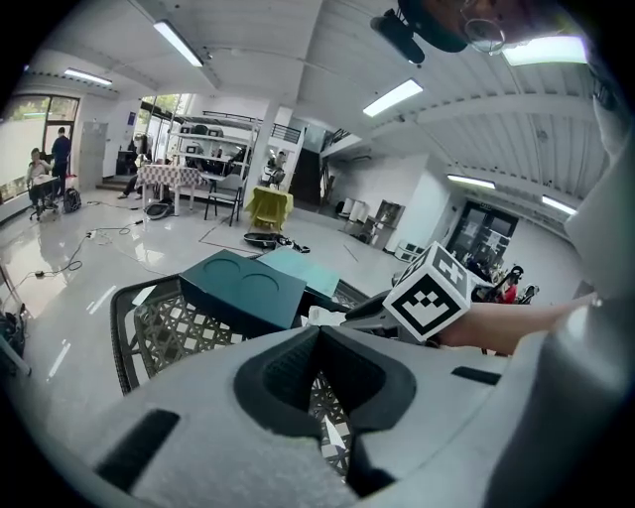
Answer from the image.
Along the camera's viewing axis, the point at x=263, y=321 is 0.2 meters out.
The actual distance between the point at x=287, y=198 and the point at x=316, y=116 is close to 2.7 meters.
The camera is separated from the point at x=443, y=212 by 3.5 meters.
Weighing the point at x=378, y=248 against the point at x=231, y=293 for camera distance, the nearer is the point at x=231, y=293.
